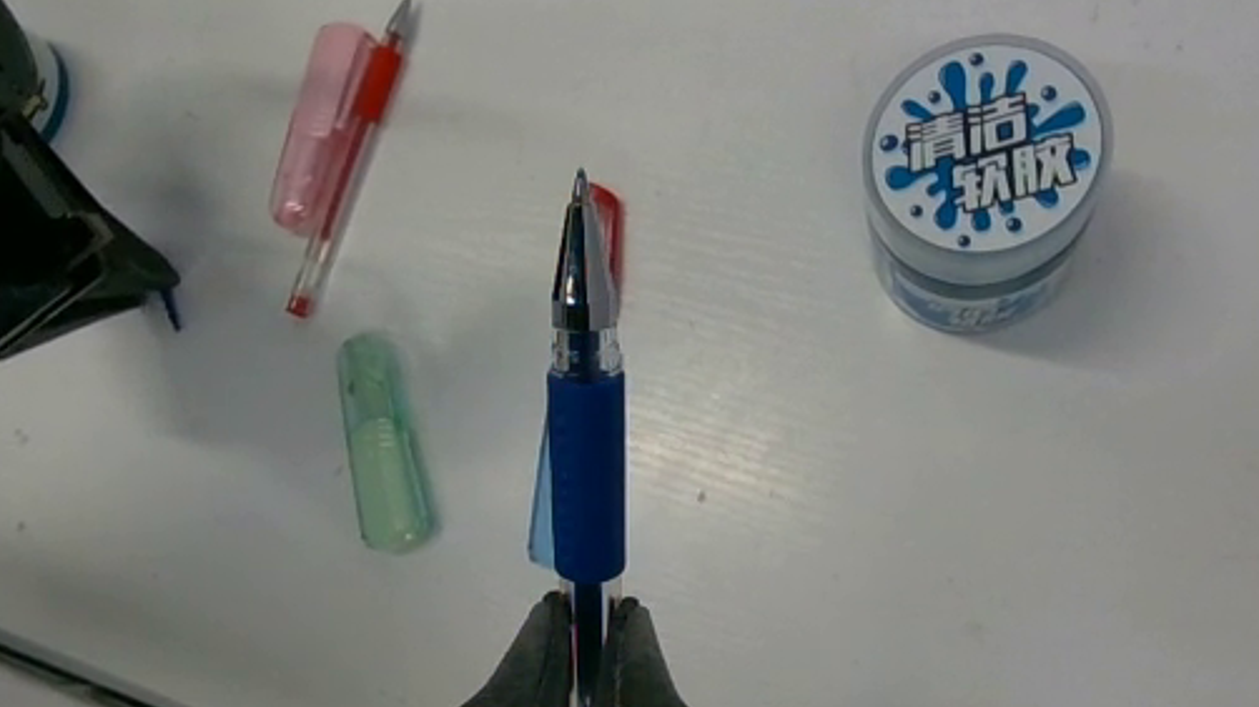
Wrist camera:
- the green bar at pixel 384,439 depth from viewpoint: 368mm.
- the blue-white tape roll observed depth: 259mm.
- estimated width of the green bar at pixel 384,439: 26mm.
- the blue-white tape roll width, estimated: 59mm.
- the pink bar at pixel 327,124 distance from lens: 390mm.
